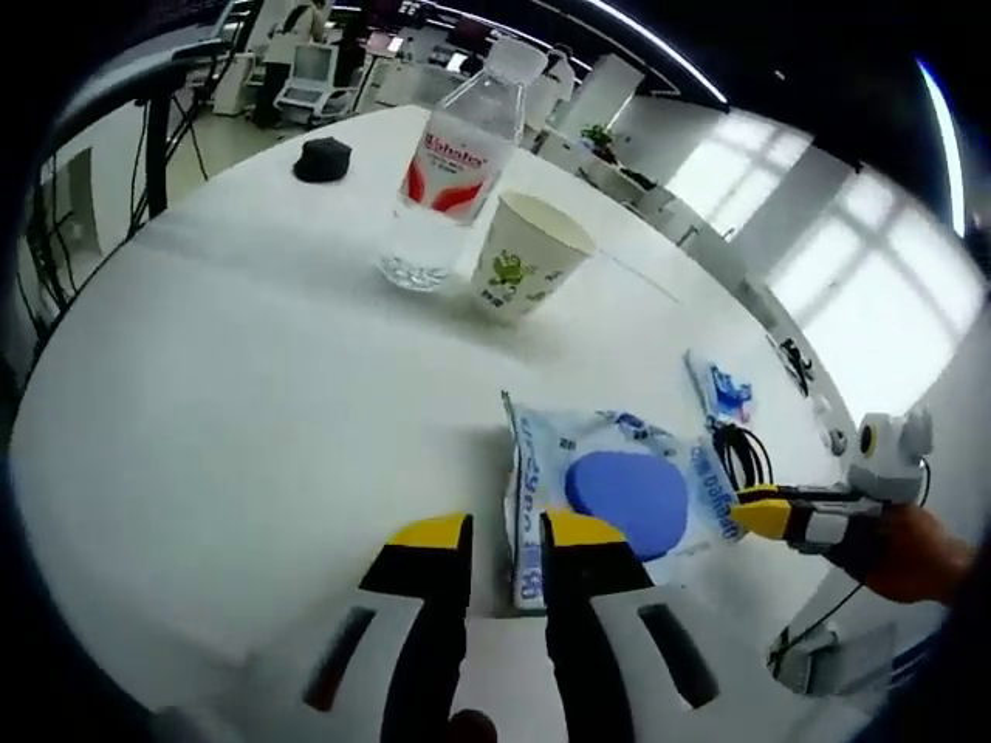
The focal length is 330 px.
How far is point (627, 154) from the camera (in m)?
4.927
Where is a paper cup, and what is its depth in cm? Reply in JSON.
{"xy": [527, 256], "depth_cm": 19.5}
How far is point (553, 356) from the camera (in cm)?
25.0
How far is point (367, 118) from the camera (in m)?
0.470
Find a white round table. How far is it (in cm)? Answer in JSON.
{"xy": [233, 403], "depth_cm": 11.6}
